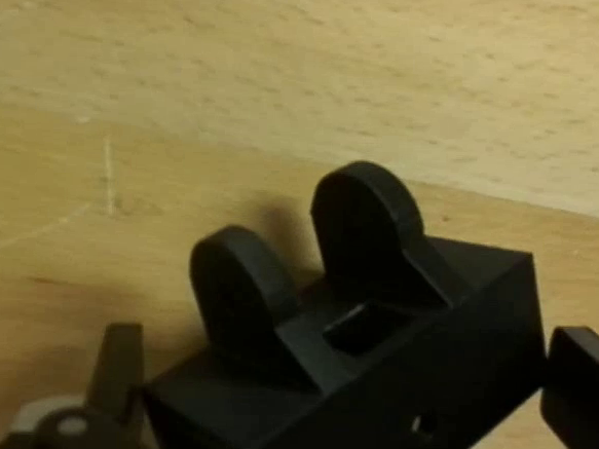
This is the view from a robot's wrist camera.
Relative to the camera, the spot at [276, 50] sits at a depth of 16.2 centimeters.
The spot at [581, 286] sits 20.1 centimeters from the camera.
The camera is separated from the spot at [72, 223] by 16.0 centimeters.
